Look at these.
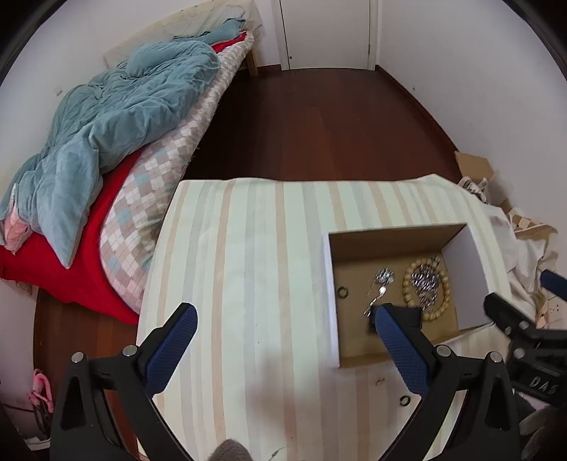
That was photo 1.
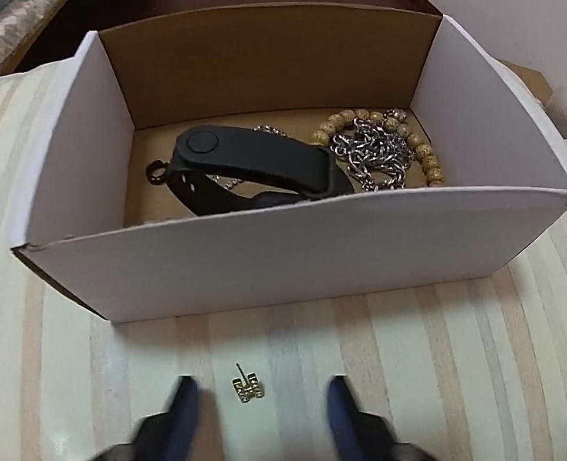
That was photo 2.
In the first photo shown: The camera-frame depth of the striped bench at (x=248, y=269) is 10.5 inches.
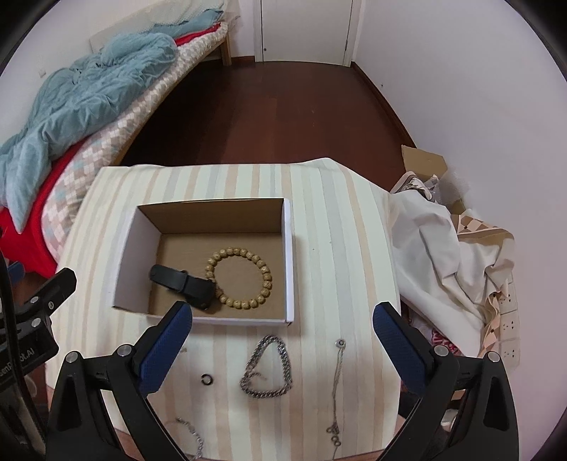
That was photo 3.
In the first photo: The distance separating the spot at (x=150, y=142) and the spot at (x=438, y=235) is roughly 23.2 inches.
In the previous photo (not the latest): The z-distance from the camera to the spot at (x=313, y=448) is 4.5 inches.
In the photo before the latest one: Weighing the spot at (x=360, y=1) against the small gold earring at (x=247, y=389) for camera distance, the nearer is the small gold earring at (x=247, y=389).
